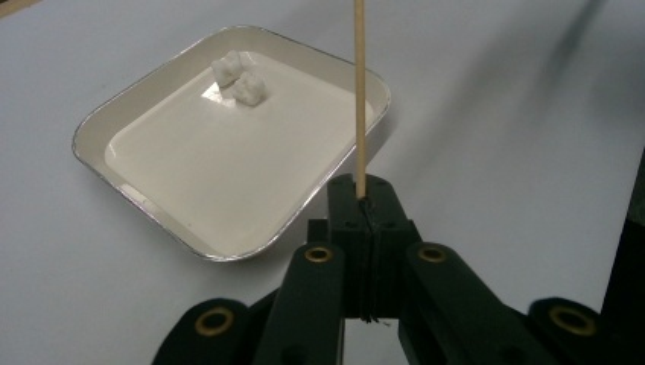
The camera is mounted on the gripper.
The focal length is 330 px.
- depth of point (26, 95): 24.5 cm
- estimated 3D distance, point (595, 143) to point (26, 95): 38.8 cm
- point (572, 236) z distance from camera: 16.1 cm
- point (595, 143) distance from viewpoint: 19.2 cm
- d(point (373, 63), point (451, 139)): 8.8 cm
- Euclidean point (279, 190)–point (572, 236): 15.0 cm
